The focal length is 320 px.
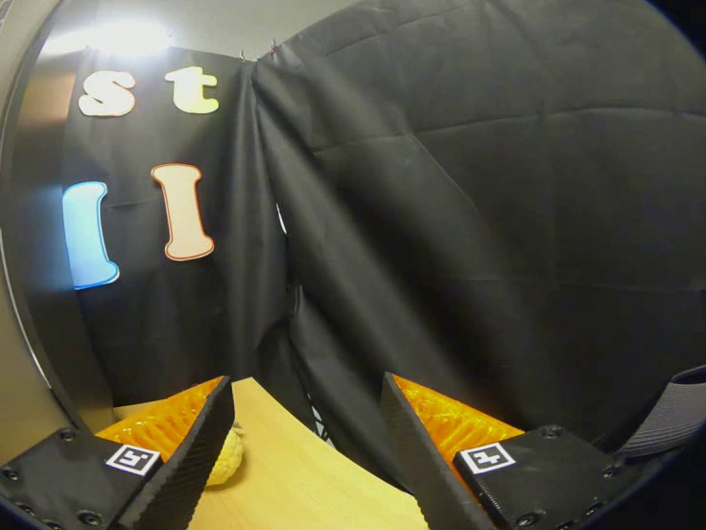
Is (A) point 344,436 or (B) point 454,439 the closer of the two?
(B) point 454,439

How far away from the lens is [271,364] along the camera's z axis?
0.92 m

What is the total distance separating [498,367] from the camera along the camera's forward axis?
0.58 m

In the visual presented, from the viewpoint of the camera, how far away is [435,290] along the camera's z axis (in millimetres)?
651

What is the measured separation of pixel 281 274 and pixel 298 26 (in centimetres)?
111.8

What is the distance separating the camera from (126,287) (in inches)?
23.09

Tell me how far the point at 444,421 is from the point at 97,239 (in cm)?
76.2

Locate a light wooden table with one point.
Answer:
(295, 515)

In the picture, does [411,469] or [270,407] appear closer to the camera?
[411,469]

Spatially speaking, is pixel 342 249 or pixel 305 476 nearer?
pixel 305 476

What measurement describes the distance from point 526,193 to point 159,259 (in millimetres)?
853

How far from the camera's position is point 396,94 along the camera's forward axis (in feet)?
2.02

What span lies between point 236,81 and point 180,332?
1.04m

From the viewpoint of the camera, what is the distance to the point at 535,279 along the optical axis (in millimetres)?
517

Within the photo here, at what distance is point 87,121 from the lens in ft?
1.60

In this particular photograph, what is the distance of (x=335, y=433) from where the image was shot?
2.909 ft

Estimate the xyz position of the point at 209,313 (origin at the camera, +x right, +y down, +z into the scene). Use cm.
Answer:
(-40.3, 16.2, 78.5)

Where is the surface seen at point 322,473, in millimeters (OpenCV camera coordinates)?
(-35, 435, 431)
